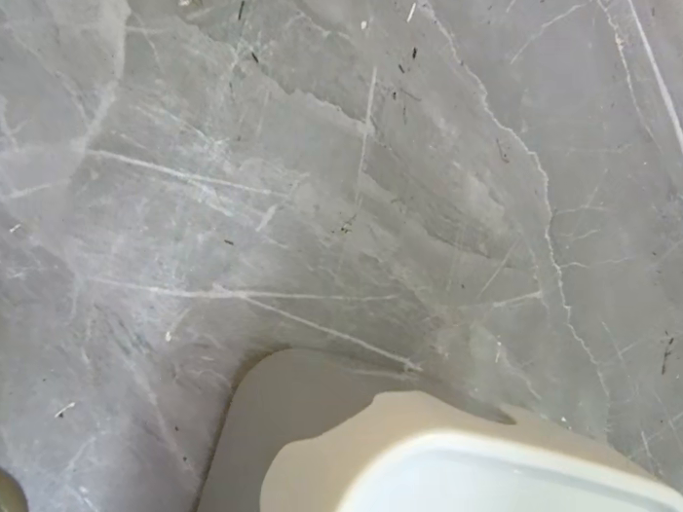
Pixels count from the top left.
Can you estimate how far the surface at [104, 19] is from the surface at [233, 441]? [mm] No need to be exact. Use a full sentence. The Euclidean distance from the surface at [233, 441] to the surface at [104, 19] measures 137 mm.
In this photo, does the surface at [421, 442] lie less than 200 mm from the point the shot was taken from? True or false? true
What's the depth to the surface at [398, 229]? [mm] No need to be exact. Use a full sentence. The surface at [398, 229] is at a depth of 270 mm.
